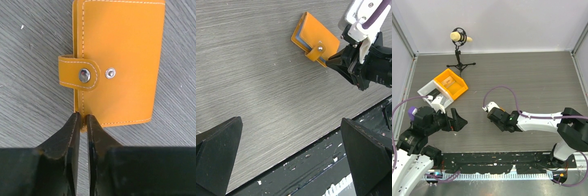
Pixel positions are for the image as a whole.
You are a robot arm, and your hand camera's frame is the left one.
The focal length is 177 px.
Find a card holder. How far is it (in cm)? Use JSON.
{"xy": [120, 60], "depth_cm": 13.2}
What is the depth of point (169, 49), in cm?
16.7
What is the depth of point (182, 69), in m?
0.18
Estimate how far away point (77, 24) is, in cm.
11.7
